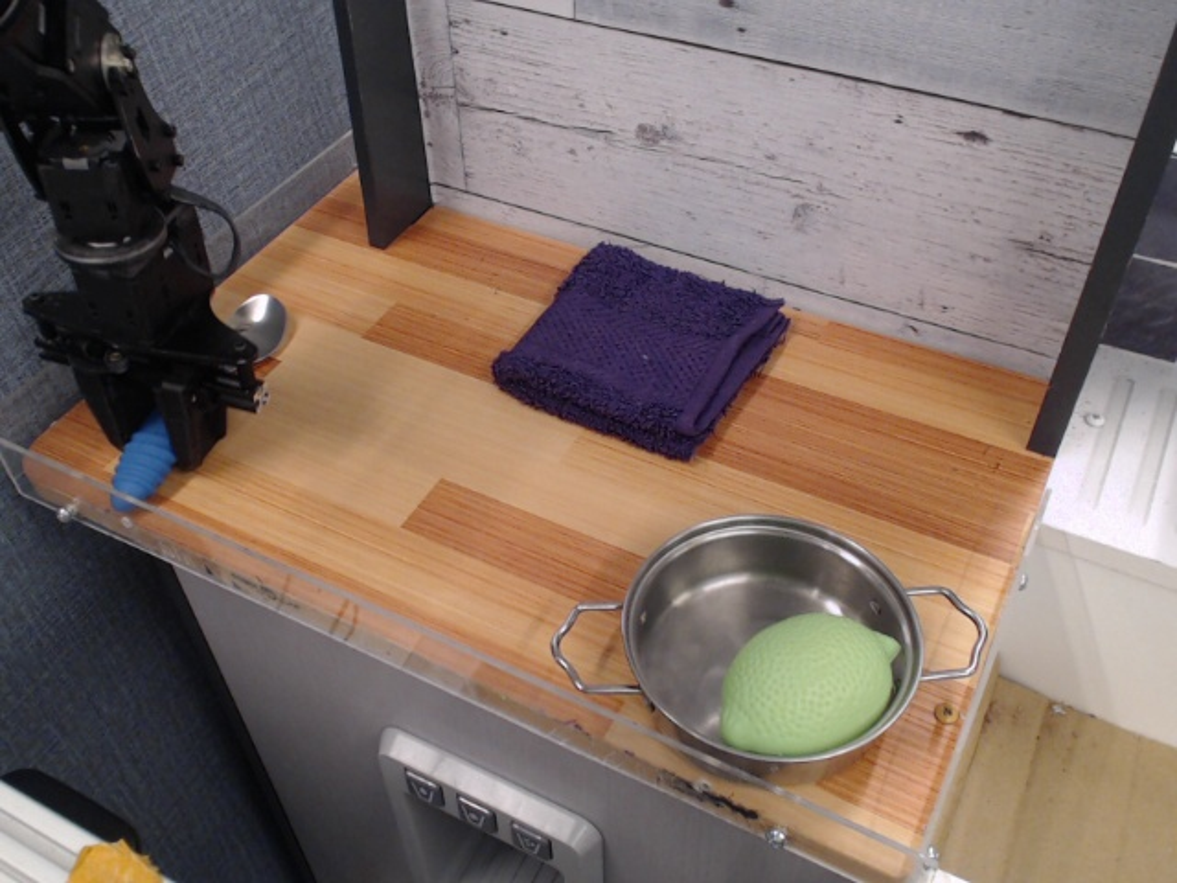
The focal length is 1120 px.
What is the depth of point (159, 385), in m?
0.460
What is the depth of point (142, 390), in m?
0.487
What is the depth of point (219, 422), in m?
0.486
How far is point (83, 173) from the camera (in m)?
0.389
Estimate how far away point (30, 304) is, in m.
0.454
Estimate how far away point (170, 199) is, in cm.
43.6
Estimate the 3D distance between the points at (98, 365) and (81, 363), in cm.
0.6
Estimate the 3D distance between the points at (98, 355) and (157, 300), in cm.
4.7
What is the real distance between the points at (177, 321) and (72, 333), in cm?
5.5
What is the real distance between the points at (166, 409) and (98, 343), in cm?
4.0
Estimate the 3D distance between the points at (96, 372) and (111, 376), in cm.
1.0
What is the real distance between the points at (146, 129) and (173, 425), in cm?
12.1
